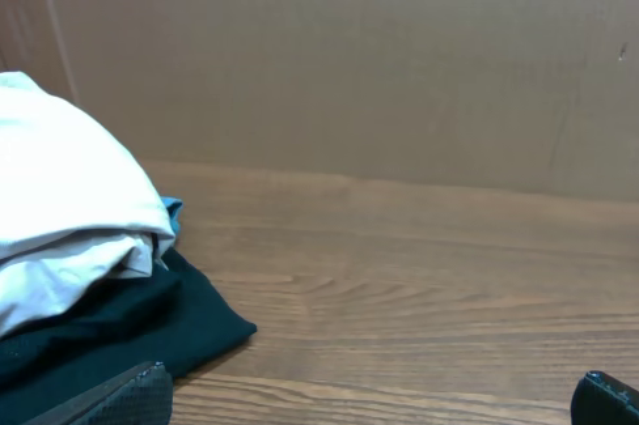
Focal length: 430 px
Compute the lateral displacement of the white garment at (62,215) from the center of the fingertips. A rough figure will do.

18 cm left, roughly.

How far is it, along the gripper's heading, from the fingertips to the black garment at (160,318)? A rough figure will do.

Still 17 cm.

Give the horizontal offset in the image from the fingertips to the black garment at (160,318). A rough figure will do.

15 cm left.

